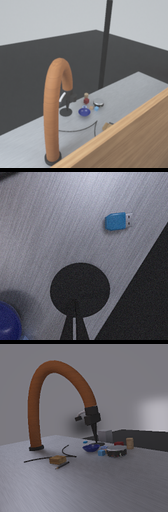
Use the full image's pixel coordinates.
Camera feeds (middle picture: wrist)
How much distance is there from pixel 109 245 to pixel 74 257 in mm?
55

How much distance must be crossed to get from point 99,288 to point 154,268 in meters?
1.195

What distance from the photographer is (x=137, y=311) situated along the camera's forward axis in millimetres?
1212

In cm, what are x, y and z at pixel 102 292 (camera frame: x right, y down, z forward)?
(2.8, 5.8, 16.2)

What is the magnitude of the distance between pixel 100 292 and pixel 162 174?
0.180 metres

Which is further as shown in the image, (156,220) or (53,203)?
(156,220)

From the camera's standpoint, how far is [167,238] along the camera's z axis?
1.072 meters

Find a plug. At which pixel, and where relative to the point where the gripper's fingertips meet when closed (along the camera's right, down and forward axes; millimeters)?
[118,221], offset (59, -111, -12)

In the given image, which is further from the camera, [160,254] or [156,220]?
[160,254]

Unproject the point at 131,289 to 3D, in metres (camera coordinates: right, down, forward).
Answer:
(0.504, 0.357, 1.140)

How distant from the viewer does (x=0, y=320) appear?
0.148 meters

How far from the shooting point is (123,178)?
0.444ft

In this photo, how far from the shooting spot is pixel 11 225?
0.127 metres

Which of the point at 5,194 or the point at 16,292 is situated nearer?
the point at 5,194

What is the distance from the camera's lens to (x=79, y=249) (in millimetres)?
147

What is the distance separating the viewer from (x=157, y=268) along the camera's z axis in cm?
112.9

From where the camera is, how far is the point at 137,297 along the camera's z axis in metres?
1.173

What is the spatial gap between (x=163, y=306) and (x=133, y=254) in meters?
1.478

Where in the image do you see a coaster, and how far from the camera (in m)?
(80, 288), 0.155 m
